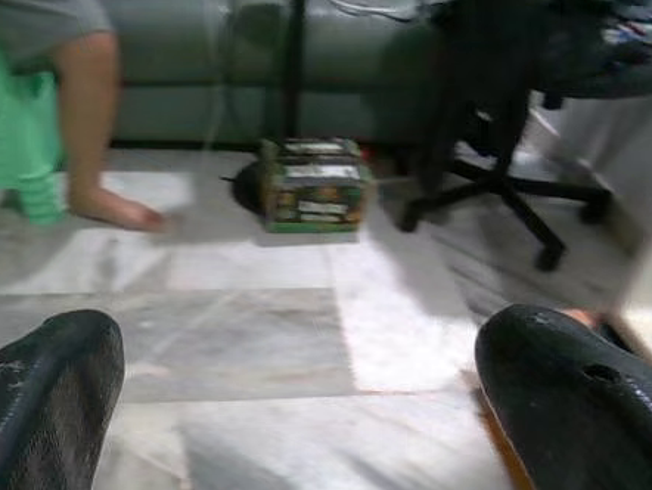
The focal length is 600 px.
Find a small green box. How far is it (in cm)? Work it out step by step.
Location: (319, 180)
Edge pixels: (263, 185), (372, 185)
Size in the image = 372 - 263 = 109 px
Physical size ≈ 24.2 cm
Depth = focal length × physical size / size in the image = 600 × 24.2 / 109 = 133.2 cm
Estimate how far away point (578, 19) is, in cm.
103.0
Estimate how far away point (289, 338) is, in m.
1.133
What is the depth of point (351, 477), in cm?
91.9
